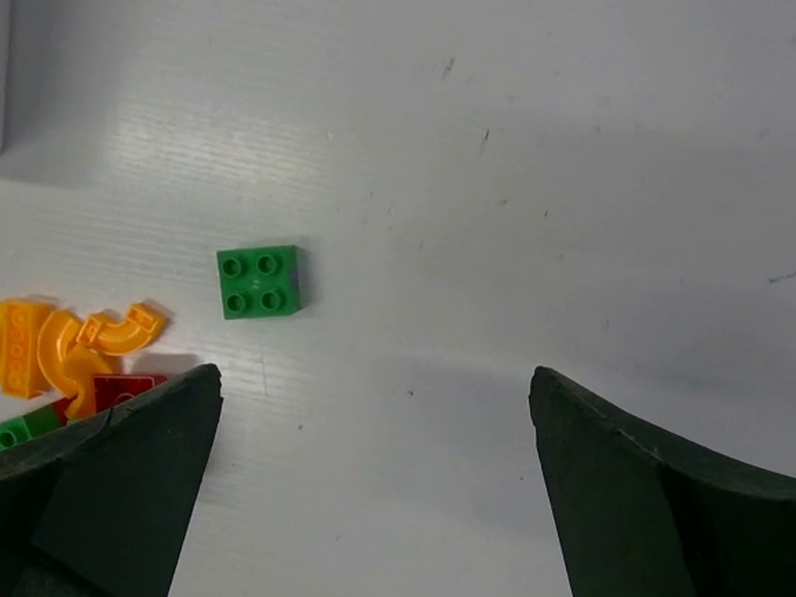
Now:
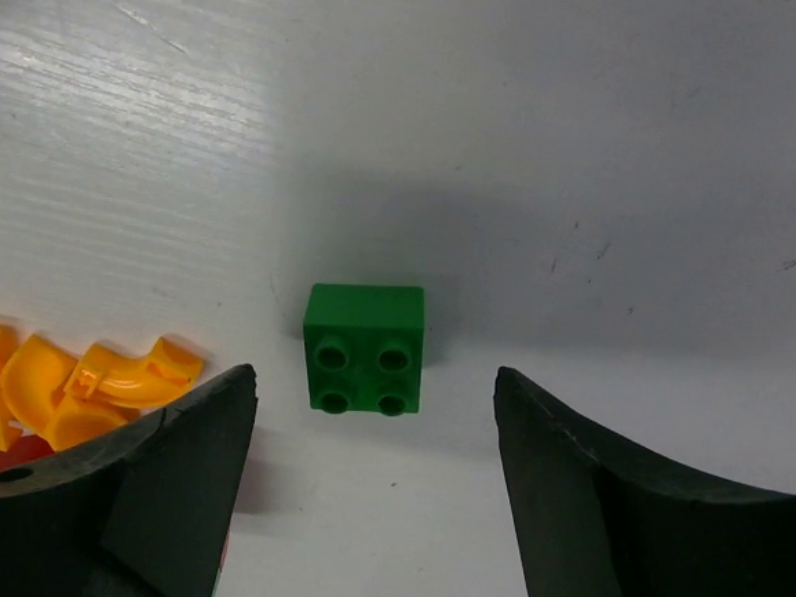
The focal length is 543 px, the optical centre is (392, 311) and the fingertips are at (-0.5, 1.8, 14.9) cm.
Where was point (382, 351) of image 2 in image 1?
[259, 258]
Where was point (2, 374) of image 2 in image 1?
[39, 334]
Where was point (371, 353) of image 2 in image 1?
[253, 261]
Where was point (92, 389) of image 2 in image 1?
[92, 339]
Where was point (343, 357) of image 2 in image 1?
[237, 265]
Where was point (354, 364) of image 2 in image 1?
[245, 271]
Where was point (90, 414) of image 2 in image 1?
[87, 358]
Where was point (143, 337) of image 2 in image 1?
[130, 303]
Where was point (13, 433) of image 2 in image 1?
[34, 387]
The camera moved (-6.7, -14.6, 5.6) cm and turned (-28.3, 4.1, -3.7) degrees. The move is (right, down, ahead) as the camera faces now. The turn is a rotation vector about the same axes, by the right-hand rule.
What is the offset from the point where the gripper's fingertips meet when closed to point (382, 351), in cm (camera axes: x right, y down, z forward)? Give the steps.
Same point in image 1: (259, 258)
Lens distortion: small
Without the rotation = (259, 258) rotated by (28.3, -4.1, 3.7) degrees = (199, -72)
Shift in y = -72 - 351 = -423 px
Pixels from centre = -72 - 311 = -383 px
Depth = (focal length · move down - pixels from centre · move ahead) / shift = (543 · (-14.6) - (-383) · 5.6) / (-423) = (-7927.8 - (-2144.8)) / (-423) = -5783 / (-423) = 13.7 cm
Right of the camera = (x - centre x) · depth / focal length = (382 - 392) · 13.7 / 543 = -0.3 cm
Down from the camera = (y - centre y) · depth / focal length = (351 - 311) · 13.7 / 543 = 1.0 cm
Offset = (right, down, depth) - fingertips = (-0.3, 1.0, 13.7) - (-0.5, 1.8, 14.9) = (0.2, -0.8, -1.2) cm
Is that point where the fingertips would close? maybe
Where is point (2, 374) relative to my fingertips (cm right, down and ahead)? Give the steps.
Same point in image 1: (39, 334)
Lens distortion: small
Without the rotation = (39, 334) rotated by (28.3, -4.1, 3.7) degrees = (-61, 10)
Shift in y = 10 - 374 = -364 px
Pixels from centre = 10 - 311 = -301 px
Depth = (focal length · move down - pixels from centre · move ahead) / shift = (543 · (-14.6) - (-301) · 5.6) / (-364) = (-7927.8 - (-1685.6)) / (-364) = -6242.2 / (-364) = 17.1 cm
Right of the camera ≈ -12.5 cm
Down from the camera ≈ 2.0 cm
Offset = (right, down, depth) - fingertips = (-12.5, 2.0, 17.1) - (-0.5, 1.8, 14.9) = (-12.0, 0.2, 2.2) cm
Is that point where the fingertips would close? no
